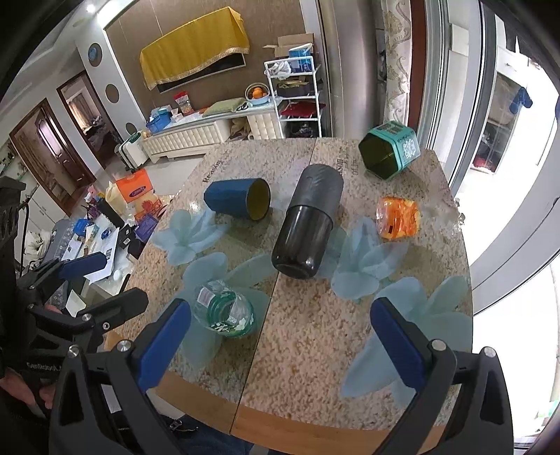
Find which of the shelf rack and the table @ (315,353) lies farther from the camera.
The shelf rack.
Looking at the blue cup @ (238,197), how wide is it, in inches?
About 2.7 in.
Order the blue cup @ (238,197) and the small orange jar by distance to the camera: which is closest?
The small orange jar.
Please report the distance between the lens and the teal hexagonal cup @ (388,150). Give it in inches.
About 13.0 in.
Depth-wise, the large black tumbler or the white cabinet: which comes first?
The large black tumbler.
